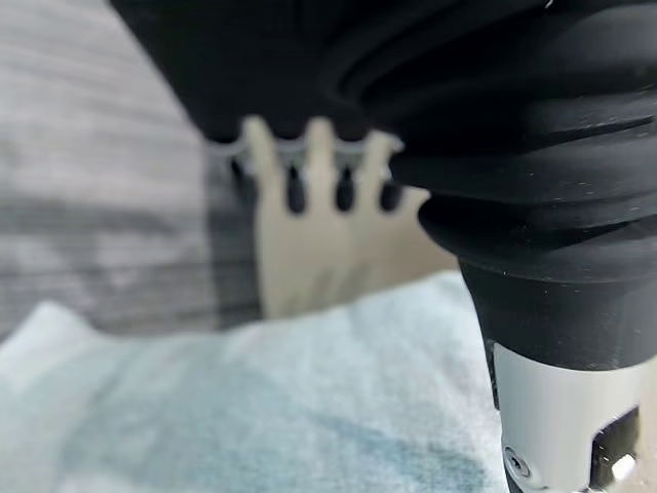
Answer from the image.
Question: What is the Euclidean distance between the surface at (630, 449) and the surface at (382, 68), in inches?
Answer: 6.8 in

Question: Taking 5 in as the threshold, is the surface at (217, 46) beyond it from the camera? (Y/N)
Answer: N

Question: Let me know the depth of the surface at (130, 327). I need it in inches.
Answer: 15.9 in

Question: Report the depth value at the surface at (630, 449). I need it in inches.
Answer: 5.1 in

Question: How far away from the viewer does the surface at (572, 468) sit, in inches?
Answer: 5.3 in

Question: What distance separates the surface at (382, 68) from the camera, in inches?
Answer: 2.7 in

